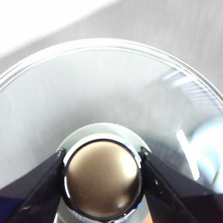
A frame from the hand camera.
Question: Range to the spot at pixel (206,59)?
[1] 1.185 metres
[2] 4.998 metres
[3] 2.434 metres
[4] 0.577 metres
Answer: 4

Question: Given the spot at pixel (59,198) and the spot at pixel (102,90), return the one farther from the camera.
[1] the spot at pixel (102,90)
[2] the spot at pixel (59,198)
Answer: 1

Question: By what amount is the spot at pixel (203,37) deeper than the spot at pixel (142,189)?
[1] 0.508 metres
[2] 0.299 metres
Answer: 1

